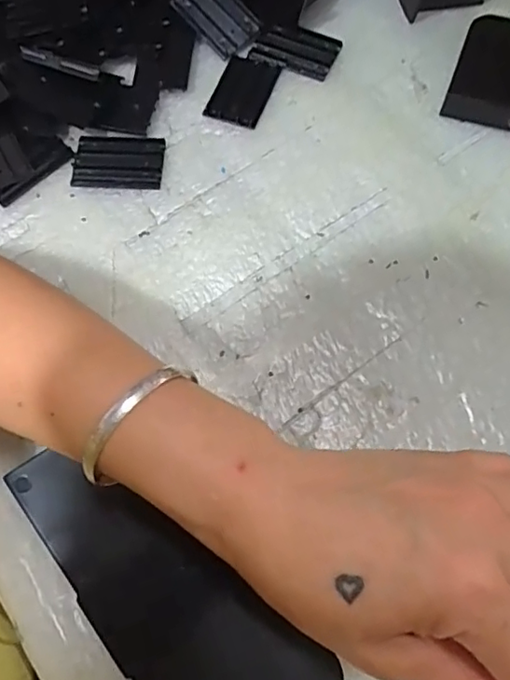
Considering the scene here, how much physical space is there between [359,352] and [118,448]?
0.152 metres

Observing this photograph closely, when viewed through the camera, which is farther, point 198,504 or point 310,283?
point 310,283

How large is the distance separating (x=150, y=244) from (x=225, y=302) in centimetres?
5.7

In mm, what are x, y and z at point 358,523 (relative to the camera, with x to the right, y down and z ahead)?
(32, 57, 180)

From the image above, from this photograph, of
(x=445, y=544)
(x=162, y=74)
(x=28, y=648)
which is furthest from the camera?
(x=162, y=74)

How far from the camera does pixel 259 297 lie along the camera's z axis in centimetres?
31.9

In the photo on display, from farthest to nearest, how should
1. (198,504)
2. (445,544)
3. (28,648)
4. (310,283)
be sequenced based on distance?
(310,283) → (28,648) → (198,504) → (445,544)

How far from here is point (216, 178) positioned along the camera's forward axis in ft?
1.128

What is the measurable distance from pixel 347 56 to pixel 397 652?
351 mm

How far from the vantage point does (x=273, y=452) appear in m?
0.200

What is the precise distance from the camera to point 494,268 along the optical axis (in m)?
0.329

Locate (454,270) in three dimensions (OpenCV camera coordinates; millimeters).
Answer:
(113, -40, 328)

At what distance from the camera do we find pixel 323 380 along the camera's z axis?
0.302 metres

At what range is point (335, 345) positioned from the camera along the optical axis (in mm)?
307

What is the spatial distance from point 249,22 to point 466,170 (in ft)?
0.567

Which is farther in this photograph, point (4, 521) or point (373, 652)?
point (4, 521)

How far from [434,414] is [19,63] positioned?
32.5 cm

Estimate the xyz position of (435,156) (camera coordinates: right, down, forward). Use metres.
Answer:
(0.111, -0.114, 0.354)

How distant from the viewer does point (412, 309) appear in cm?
31.7

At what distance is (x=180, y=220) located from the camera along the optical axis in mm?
334

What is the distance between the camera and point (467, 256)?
0.331m
